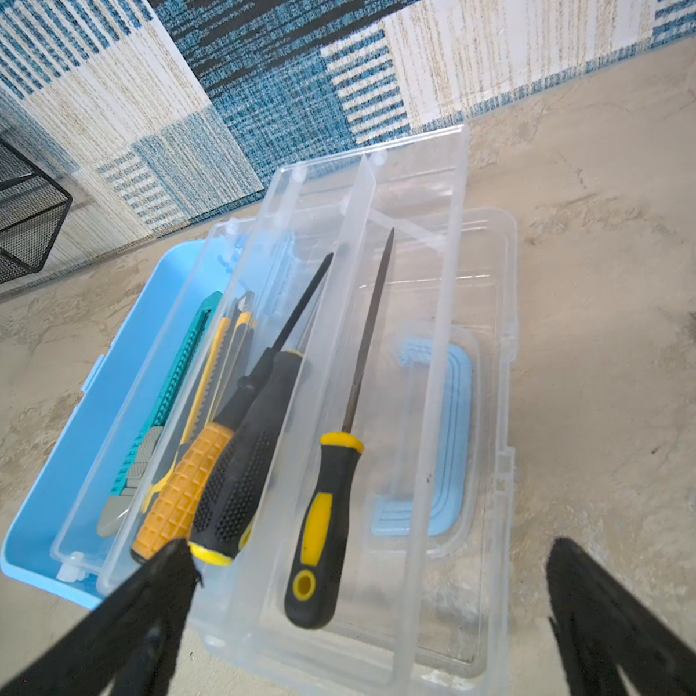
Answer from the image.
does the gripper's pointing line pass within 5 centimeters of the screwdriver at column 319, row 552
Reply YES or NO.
YES

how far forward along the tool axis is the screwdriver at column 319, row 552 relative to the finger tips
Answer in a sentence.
The screwdriver at column 319, row 552 lies ahead of the gripper tips, along the gripper axis, by 2.8 centimeters.

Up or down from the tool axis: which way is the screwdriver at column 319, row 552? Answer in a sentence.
To aim directly at the screwdriver at column 319, row 552, the end effector must shift, in its own frame, down.

